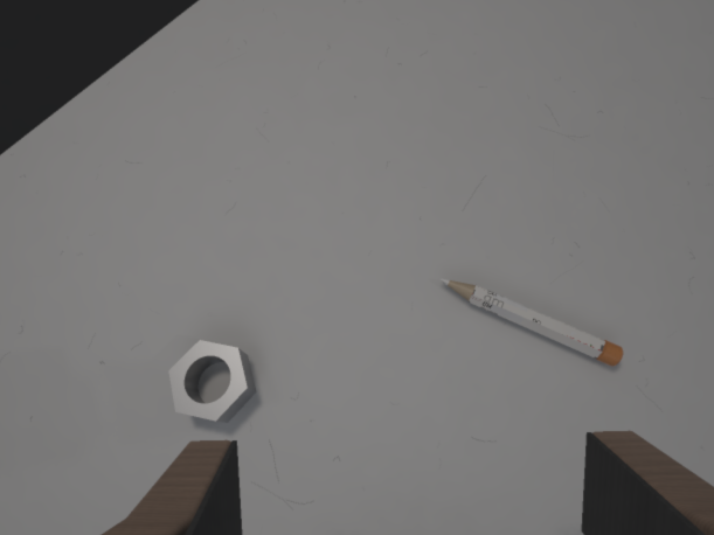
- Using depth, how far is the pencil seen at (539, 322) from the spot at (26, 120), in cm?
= 65.5
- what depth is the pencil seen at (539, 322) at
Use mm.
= 205
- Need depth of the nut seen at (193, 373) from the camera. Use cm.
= 20.1
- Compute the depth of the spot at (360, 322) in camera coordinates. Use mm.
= 217
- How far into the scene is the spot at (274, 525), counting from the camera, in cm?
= 18.5
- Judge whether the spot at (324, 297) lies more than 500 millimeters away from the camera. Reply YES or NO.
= NO.
